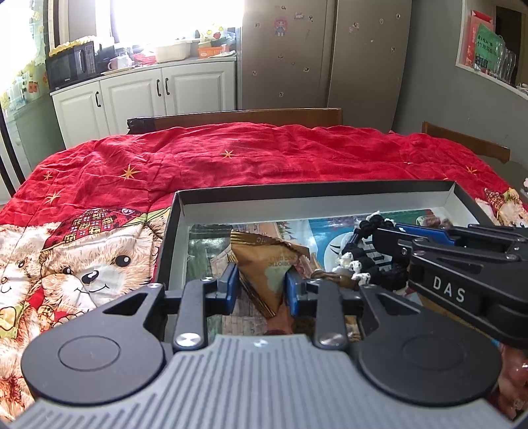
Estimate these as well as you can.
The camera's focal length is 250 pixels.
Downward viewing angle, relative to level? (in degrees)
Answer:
43
